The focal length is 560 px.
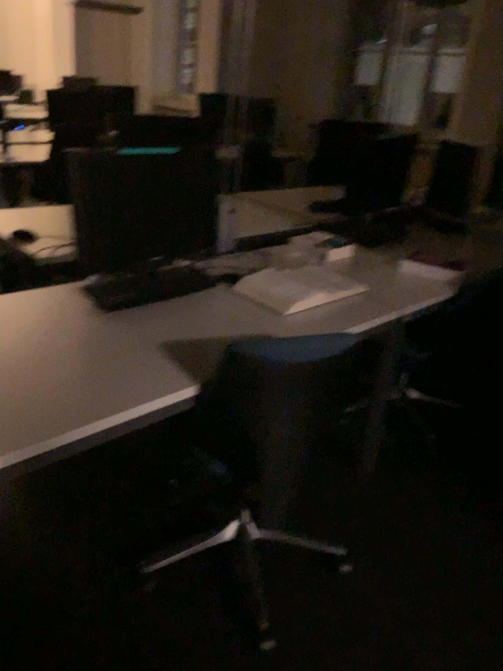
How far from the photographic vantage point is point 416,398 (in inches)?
108

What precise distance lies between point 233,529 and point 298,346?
817 millimetres

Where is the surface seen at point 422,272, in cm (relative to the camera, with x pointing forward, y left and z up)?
(218, -66, 22)

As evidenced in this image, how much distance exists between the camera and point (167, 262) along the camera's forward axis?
190 centimetres

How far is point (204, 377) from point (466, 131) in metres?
2.23

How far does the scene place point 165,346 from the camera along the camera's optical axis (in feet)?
4.85

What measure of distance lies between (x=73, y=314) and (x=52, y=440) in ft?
1.90

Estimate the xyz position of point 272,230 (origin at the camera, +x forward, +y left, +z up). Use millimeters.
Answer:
(2320, -91, 403)

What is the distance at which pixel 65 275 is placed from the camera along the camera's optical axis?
7.24ft

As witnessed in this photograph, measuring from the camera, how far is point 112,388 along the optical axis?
1.28 meters

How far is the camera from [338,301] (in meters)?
1.82

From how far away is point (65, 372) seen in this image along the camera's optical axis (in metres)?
1.32

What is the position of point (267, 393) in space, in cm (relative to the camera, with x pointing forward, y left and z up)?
(134, -4, -16)

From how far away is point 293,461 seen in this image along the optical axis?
145cm

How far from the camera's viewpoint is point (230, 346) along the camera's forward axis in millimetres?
1363

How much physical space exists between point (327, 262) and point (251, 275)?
34cm
